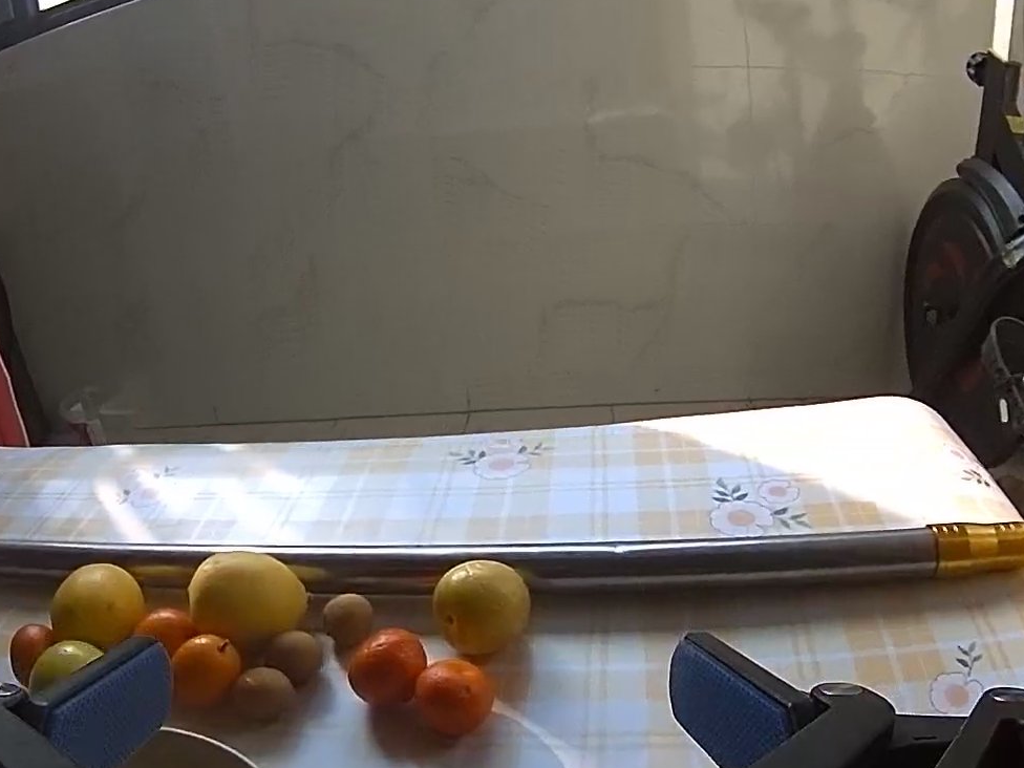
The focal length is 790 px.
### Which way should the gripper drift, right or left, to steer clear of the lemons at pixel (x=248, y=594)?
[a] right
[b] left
[a] right

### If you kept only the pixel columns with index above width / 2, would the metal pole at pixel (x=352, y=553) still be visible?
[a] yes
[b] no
[b] no

